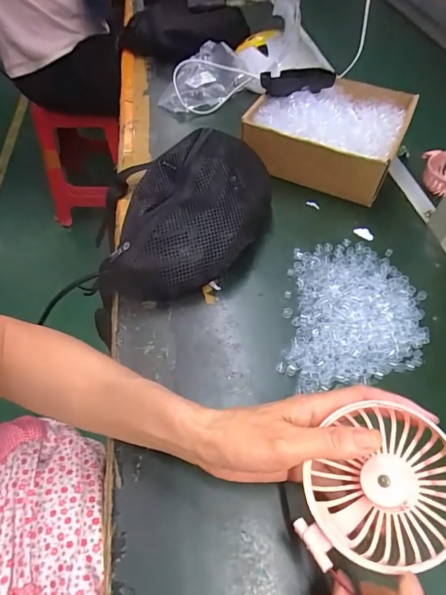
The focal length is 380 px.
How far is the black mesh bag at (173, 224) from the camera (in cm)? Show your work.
Opposite edges: (232, 135), (158, 300)
Real size ≈ 21.9 cm
Apparent size = √((232 - 158)² + (300 - 135)²) = 181 px
Distance = focal length × real size / apparent size = 380 × 21.9 / 181 = 46.0 cm
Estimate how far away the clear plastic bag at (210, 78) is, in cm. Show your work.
Opposite edges: (165, 109), (236, 53)
Real size ≈ 16.9 cm
Apparent size = √((236 - 165)² + (109 - 53)²) = 90 px
Distance = focal length × real size / apparent size = 380 × 16.9 / 90 = 71.4 cm
